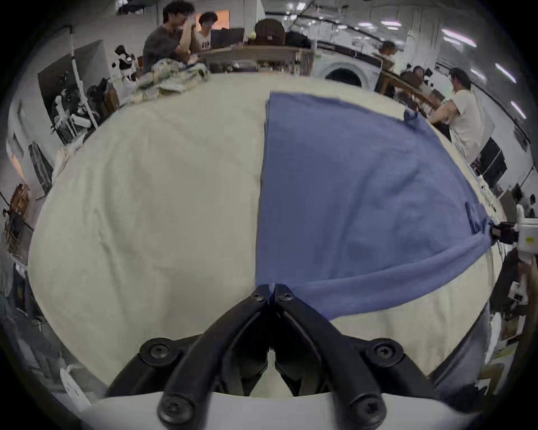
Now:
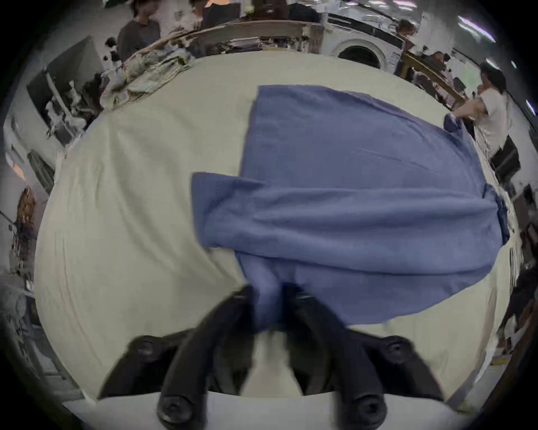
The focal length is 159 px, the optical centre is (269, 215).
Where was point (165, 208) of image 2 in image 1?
[221, 135]
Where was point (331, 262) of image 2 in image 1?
[317, 153]
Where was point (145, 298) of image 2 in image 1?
[202, 172]
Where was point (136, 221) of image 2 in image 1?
[197, 141]
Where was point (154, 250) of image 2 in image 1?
[214, 150]
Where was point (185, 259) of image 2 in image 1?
[237, 151]
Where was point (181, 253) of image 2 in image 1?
[234, 149]
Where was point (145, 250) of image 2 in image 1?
[206, 151]
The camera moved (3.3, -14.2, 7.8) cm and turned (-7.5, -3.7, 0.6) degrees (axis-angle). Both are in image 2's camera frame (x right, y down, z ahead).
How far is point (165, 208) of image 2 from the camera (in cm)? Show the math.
In image 1: (221, 135)
Lens distortion: too large to triangulate
Depth ≈ 12.4 cm
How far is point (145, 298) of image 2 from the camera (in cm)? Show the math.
In image 1: (202, 172)
Lens distortion: too large to triangulate
Depth ≈ 9.4 cm
